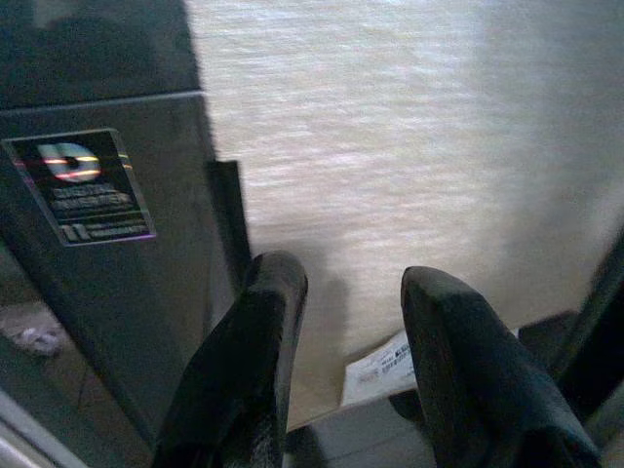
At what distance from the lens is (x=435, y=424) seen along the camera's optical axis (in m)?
0.074

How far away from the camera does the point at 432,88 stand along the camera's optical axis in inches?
7.23

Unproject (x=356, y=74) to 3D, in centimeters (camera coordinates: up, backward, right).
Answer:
(6.8, -17.0, 1.7)

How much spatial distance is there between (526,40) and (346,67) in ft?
0.294

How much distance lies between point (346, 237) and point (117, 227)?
0.120 m

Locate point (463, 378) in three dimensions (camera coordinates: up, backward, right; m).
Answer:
(-0.022, -0.061, 0.023)

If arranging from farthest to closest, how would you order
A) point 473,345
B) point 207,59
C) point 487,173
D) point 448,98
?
point 487,173, point 448,98, point 207,59, point 473,345

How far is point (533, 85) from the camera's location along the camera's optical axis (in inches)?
7.92

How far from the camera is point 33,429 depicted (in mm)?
255

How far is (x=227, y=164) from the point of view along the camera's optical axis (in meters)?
0.184

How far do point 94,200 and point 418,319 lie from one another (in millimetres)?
169

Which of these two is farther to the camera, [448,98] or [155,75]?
[448,98]

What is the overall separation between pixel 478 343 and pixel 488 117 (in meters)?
0.173

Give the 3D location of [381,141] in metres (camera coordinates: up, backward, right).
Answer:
(0.044, -0.193, 0.032)

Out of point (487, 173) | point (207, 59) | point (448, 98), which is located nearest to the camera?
point (207, 59)

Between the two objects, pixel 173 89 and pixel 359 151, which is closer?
pixel 173 89

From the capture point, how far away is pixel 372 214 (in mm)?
218

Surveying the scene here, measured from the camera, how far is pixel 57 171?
0.177 meters

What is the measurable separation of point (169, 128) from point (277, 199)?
59 millimetres

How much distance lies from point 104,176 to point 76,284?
0.083m

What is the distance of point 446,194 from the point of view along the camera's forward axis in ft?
0.739

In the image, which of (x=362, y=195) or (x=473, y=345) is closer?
(x=473, y=345)

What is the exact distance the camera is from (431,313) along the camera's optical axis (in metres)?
0.075
